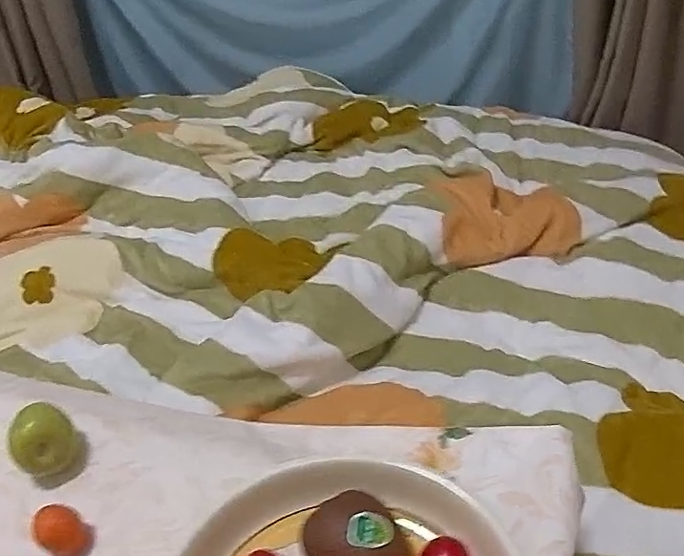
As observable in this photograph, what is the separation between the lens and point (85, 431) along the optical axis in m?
0.406

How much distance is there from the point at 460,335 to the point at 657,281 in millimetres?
297

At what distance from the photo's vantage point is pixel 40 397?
446 millimetres

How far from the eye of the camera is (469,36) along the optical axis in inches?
53.14

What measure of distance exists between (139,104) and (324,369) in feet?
3.397

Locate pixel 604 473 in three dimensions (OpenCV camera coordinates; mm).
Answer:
(233, 161, 459)

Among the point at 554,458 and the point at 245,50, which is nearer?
the point at 554,458

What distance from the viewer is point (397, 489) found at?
321 mm

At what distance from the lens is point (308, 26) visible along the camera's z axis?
4.702 ft

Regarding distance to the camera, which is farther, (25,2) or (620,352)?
(25,2)

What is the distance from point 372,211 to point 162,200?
360 millimetres

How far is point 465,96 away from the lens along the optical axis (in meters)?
1.450

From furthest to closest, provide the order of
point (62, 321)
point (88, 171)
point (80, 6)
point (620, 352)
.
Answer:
point (80, 6), point (88, 171), point (62, 321), point (620, 352)

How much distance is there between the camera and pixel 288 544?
12.43 inches

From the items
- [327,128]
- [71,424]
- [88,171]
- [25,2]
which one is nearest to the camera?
[71,424]

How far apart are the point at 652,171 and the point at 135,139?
934mm

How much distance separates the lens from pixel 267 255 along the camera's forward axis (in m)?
0.796

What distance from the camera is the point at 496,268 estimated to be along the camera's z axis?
804 millimetres

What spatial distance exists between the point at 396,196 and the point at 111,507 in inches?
26.67

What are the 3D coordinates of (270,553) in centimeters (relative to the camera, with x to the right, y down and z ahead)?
(-3.8, 14.6, 28.7)

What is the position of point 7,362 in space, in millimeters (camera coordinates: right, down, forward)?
(-491, 103, 758)

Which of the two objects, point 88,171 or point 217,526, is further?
point 88,171

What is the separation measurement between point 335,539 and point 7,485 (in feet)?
0.887
